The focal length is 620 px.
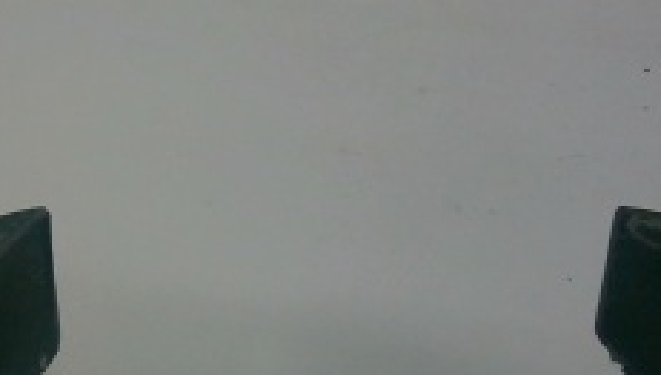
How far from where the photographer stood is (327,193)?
0.242 meters

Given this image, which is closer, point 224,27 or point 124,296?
point 124,296

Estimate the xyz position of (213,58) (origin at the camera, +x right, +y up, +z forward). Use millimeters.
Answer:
(-57, 62, 295)

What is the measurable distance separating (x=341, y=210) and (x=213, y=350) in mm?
72

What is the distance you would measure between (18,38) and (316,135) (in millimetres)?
167

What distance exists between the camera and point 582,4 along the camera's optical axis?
1.075ft

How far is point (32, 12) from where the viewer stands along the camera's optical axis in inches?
12.53

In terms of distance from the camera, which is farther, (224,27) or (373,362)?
(224,27)

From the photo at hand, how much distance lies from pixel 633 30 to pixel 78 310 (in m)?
0.281

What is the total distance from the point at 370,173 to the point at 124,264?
101 millimetres

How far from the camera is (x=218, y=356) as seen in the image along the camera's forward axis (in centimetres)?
19.6

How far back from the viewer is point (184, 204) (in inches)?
9.30

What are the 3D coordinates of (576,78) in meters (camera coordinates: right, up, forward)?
(0.109, 0.048, 0.290)

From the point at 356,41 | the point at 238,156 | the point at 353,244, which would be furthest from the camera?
the point at 356,41

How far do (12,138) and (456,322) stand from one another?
0.196 m

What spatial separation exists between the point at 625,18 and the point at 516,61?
0.068 meters

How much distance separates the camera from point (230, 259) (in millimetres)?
221

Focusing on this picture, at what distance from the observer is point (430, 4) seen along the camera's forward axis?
32.6 cm

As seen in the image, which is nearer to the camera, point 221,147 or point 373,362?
point 373,362

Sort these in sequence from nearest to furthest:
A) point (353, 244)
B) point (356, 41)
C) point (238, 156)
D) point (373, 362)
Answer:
point (373, 362)
point (353, 244)
point (238, 156)
point (356, 41)

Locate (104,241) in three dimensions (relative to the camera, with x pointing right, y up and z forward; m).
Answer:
(-0.084, -0.020, 0.224)

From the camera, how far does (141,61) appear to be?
29.2 centimetres

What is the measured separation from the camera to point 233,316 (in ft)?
0.676
